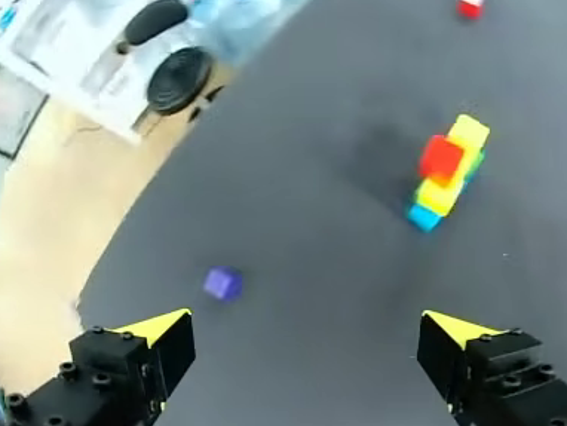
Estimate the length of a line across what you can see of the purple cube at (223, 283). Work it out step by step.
Actual size ≈ 4.7 cm
Endpoints: (205, 277), (242, 289)
Apparent size = sqrt((242 - 205)^2 + (289 - 277)^2) = 39 px
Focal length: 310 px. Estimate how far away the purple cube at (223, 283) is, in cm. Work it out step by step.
Depth = focal length * actual size / apparent size = 310 * 4.7 / 39 = 37.4 cm
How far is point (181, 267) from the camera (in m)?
0.404
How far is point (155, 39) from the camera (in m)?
1.149
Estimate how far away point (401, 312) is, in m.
0.316
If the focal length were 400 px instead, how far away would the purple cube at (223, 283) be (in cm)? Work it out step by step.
Depth = focal length * actual size / apparent size = 400 * 4.7 / 39 = 48.2 cm
